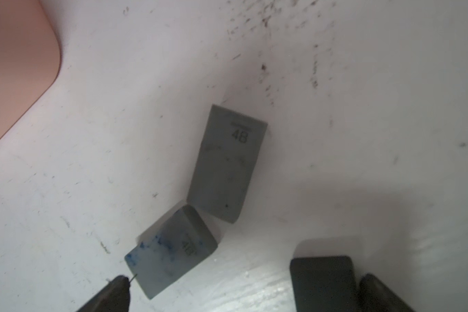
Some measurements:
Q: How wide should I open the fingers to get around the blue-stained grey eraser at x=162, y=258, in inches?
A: 0.9 inches.
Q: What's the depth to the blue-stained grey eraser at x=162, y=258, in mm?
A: 114 millimeters.
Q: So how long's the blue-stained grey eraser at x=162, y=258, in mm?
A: 47 millimeters.
